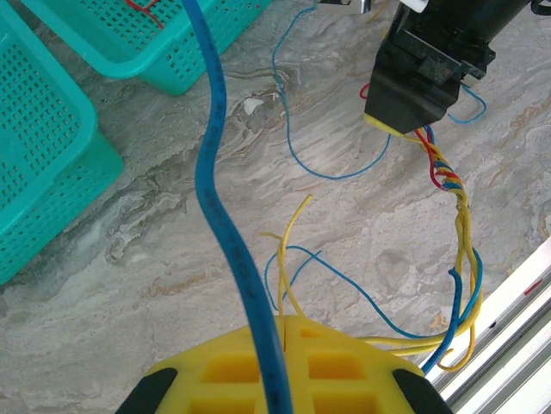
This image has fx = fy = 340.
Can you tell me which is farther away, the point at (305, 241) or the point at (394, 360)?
point at (305, 241)
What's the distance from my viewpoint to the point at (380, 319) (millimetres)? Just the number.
296
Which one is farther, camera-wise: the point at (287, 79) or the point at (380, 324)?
point at (287, 79)
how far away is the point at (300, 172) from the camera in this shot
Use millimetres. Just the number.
339
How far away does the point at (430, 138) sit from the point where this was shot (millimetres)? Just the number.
311
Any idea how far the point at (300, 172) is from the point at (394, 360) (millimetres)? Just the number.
281
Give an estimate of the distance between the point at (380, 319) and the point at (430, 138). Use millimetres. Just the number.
171
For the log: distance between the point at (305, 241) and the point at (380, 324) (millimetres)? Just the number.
99
